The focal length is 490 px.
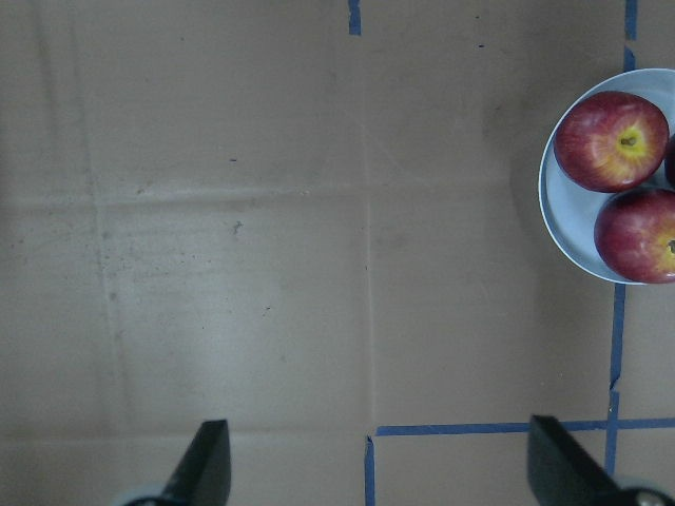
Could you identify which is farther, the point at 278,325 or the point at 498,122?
the point at 278,325

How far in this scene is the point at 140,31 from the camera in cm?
42.6

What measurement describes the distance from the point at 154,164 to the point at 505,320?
1.166ft

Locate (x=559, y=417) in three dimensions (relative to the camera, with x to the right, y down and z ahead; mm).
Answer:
(215, 159, 476)

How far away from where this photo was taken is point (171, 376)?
18.83 inches

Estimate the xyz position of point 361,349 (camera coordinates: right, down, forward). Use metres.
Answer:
(0.021, 0.091, 0.469)

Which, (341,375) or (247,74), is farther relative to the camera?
(341,375)

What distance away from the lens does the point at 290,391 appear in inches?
18.83

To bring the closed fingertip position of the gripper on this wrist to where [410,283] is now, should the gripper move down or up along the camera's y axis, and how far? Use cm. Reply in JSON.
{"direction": "up", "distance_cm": 3.1}

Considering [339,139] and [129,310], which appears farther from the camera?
[129,310]

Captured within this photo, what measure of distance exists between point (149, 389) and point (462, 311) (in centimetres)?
31.3

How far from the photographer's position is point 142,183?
0.448 metres

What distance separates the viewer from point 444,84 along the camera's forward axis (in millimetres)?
427

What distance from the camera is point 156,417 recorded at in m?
0.486

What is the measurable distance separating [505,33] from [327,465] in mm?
436

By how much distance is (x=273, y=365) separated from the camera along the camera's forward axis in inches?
18.67

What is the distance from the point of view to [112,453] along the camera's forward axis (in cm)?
49.3

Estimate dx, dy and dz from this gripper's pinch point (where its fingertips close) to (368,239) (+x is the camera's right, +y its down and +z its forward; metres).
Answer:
(0.015, -0.071, 0.291)

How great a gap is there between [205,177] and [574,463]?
1.289 ft

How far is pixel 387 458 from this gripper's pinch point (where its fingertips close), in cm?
36.0

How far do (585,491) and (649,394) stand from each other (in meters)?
0.441

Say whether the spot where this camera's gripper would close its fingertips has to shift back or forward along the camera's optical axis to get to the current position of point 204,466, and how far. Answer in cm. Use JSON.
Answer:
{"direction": "back", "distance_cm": 4.0}

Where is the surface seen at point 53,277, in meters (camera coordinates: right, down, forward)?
(-0.271, 0.022, 0.464)

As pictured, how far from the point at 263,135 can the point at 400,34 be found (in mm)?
147

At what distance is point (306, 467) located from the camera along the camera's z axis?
49.2cm
